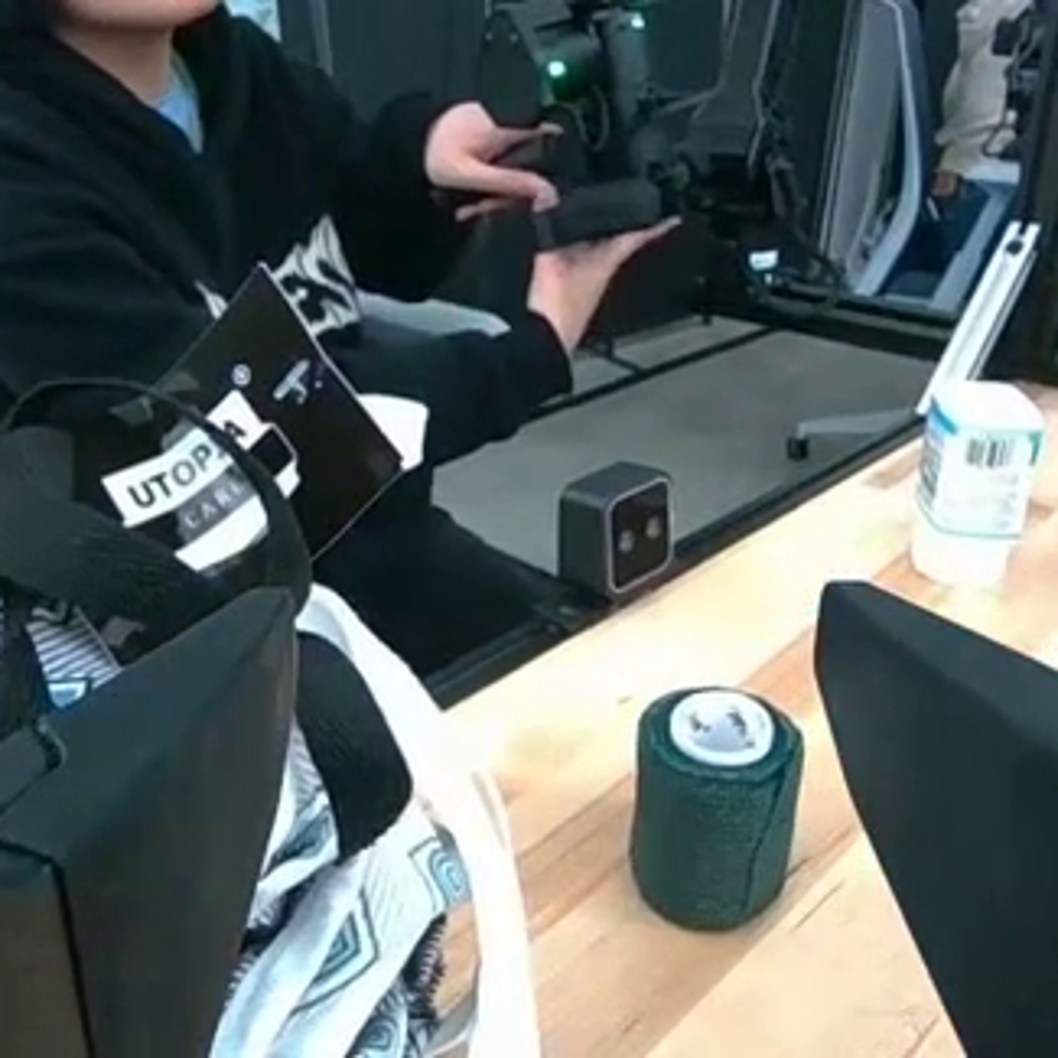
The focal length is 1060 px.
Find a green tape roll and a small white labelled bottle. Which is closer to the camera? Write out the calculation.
Green tape roll: at (721, 747), depth ≈ 28.8 cm
Small white labelled bottle: at (981, 450), depth ≈ 44.1 cm
Depths: 28.8 < 44.1
Closer to the camera: green tape roll
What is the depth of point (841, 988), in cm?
27.9
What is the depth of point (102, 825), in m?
0.062
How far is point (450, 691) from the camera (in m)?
0.404
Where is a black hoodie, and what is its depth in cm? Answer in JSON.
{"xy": [40, 304], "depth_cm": 49.7}
